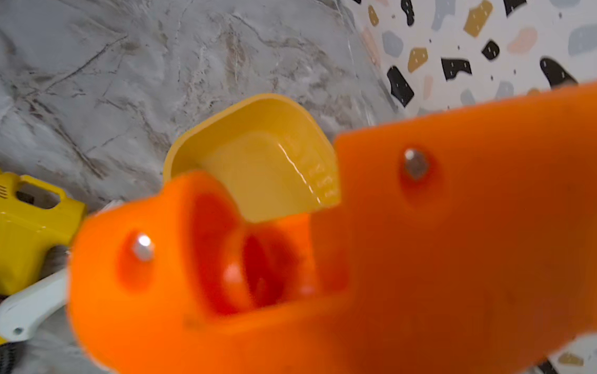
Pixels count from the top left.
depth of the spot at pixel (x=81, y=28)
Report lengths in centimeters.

38.2 centimeters from the camera.

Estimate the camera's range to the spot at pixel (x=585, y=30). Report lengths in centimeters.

Maybe 33.1 centimeters.

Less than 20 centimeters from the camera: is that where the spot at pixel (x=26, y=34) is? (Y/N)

N.

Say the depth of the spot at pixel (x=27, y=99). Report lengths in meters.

The camera is 0.348 meters from the spot at pixel (x=27, y=99).

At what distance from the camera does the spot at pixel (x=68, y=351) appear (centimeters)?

Around 30.4 centimeters.

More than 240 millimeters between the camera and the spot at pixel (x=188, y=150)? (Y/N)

Y.

